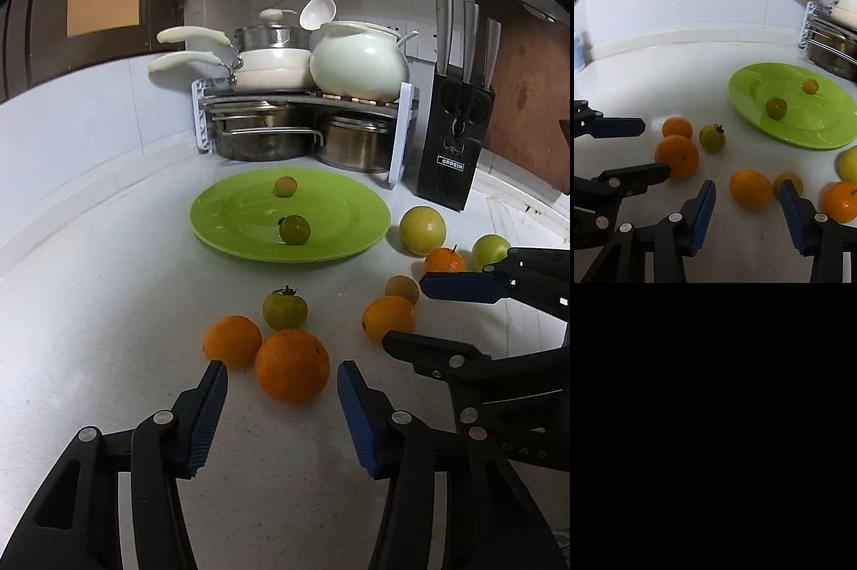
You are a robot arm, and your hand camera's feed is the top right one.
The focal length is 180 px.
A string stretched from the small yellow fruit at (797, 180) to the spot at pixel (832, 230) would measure 8.9 cm.
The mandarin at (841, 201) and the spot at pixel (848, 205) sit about 0.8 cm from each other.
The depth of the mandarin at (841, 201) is 11.3 cm.
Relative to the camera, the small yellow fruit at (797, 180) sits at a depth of 14.2 cm.
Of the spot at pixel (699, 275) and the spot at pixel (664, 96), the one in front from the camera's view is the spot at pixel (699, 275).
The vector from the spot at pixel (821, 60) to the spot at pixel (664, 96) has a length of 38.1 cm.
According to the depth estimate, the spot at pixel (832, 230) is 5.7 cm from the camera.
